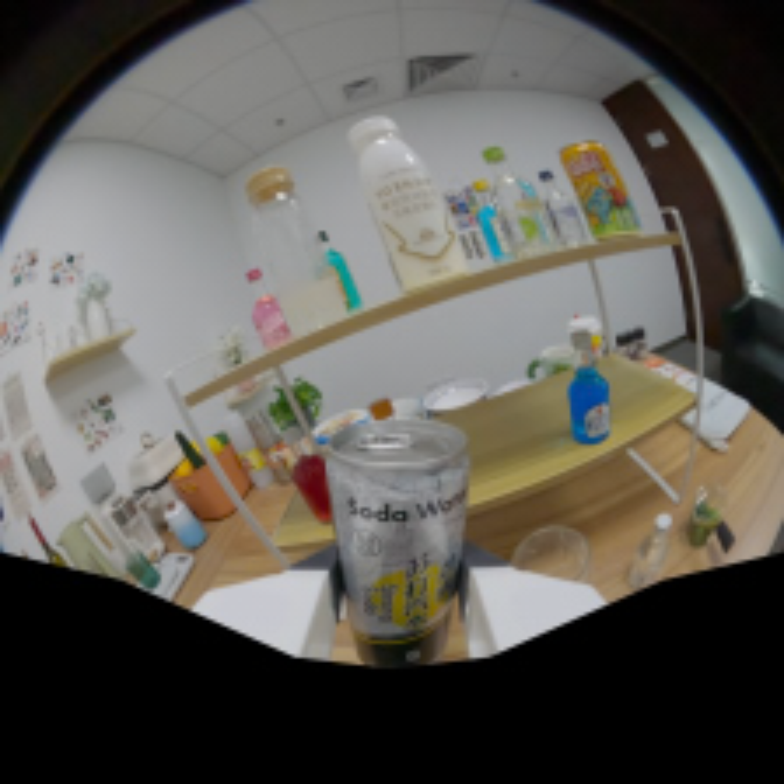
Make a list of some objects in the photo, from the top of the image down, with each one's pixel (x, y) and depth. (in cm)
- clear glass bottle: [505, 190]; 17.6 cm
- white milk bottle: [404, 197]; 17.3 cm
- clear glass bottle: [565, 215]; 25.0 cm
- clear glass bottle: [306, 288]; 20.4 cm
- teal bottle: [351, 295]; 30.8 cm
- pink bottle: [267, 316]; 31.0 cm
- blue bottle: [589, 393]; 21.6 cm
- green potted plant: [306, 393]; 147.6 cm
- two-tier wooden shelf: [519, 442]; 28.5 cm
- blue bottle: [187, 530]; 54.1 cm
- clear glass bowl: [554, 551]; 20.7 cm

